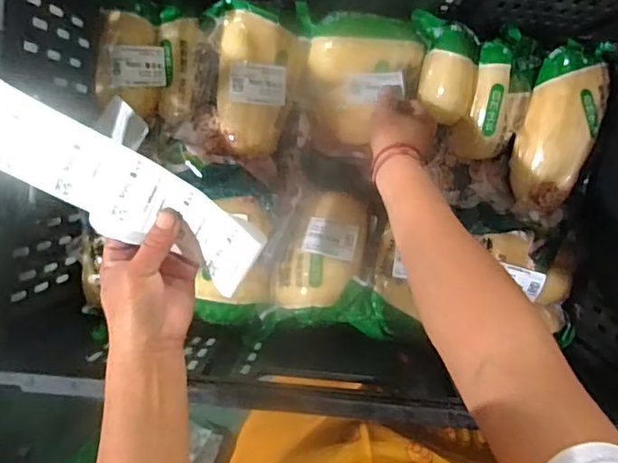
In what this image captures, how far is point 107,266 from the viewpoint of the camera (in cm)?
43.4

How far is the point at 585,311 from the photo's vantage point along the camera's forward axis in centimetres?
60.9

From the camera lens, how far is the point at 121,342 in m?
0.408

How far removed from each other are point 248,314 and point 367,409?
20.2 cm

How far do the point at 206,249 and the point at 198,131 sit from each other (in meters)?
0.198

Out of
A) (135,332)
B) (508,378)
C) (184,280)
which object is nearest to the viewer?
(508,378)

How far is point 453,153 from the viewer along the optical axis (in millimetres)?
594

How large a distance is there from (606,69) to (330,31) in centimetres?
29.8

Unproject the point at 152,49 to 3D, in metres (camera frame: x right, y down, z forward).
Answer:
(-0.161, -0.189, 0.583)

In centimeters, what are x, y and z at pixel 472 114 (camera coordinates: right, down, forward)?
(17.3, -12.4, 56.8)

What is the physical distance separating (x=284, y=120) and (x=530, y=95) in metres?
0.268

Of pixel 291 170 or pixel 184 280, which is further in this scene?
pixel 291 170

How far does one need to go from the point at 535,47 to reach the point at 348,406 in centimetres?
41.4

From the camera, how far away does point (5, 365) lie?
520 millimetres

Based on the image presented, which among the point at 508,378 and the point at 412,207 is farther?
the point at 412,207

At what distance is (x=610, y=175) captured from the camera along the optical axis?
1.882ft

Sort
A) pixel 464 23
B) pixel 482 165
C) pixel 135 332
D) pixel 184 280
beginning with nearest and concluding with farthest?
pixel 135 332 < pixel 184 280 < pixel 464 23 < pixel 482 165

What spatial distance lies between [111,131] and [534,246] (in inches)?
18.00

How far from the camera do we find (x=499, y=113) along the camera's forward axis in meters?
0.559

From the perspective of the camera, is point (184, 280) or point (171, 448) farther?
point (184, 280)

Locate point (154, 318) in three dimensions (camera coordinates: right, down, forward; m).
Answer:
(-0.109, 0.061, 0.411)

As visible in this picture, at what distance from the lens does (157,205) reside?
0.423m

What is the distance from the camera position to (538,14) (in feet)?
1.693
